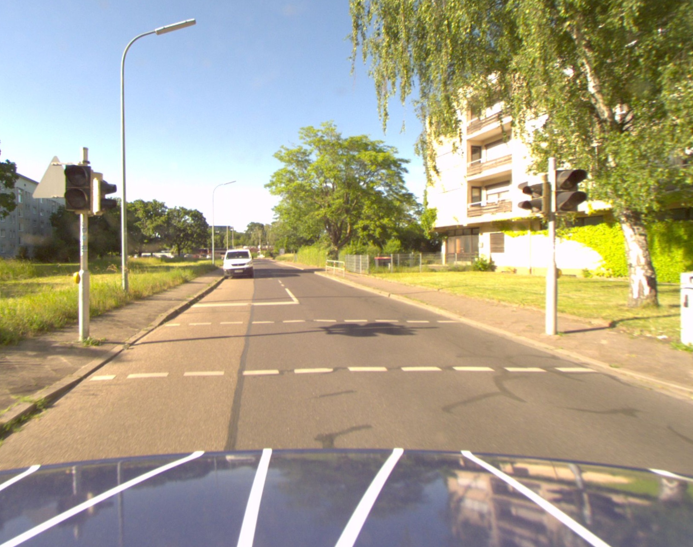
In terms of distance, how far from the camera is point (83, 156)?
18.8 ft

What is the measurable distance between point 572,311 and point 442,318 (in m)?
2.97

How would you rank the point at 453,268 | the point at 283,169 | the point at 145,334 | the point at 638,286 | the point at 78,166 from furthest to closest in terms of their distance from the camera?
the point at 283,169 > the point at 453,268 > the point at 638,286 > the point at 145,334 > the point at 78,166

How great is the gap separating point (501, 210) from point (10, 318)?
25094mm

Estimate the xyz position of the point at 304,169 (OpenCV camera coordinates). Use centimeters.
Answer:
(-501, -1158, 4258)

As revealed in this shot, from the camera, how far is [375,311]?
38.1 ft

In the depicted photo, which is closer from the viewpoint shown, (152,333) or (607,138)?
(152,333)

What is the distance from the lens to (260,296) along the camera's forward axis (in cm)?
1471

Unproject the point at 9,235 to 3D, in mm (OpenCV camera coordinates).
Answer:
(-58537, -6425, 56840)

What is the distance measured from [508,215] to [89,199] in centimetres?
2361

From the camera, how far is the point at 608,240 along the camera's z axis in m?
21.3

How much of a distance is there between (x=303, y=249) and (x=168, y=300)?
4216 centimetres

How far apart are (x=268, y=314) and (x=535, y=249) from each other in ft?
64.3

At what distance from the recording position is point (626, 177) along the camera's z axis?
9193 mm

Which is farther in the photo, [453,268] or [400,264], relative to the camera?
[400,264]

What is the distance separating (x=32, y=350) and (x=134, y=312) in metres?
4.03

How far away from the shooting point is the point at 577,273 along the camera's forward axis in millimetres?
22868

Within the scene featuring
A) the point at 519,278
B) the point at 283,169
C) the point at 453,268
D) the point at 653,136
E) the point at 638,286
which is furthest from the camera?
the point at 283,169

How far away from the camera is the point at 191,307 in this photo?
38.5 feet

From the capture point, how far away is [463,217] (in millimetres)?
28582

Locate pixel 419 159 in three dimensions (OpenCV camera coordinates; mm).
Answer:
(2168, -3644, 12926)

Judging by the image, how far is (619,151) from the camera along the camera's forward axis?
27.9ft

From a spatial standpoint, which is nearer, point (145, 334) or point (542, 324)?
point (145, 334)
